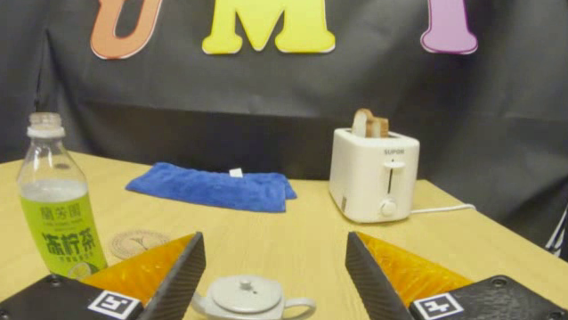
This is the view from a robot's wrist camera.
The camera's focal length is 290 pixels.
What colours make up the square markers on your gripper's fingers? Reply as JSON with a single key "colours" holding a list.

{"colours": ["black", "white"]}

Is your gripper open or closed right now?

It's open.

Tell me the distance between the blue cloth at (210, 188) and the white toaster at (375, 175). (in millimetres)

331

Where along the depth axis is the small white teapot at (251, 309), counting from the camera? (in millimetres)

176

Quick one: the white toaster at (375, 175) or the blue cloth at (210, 188), which is farther out from the camera?

blue cloth

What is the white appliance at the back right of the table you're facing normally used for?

Toasting bread.

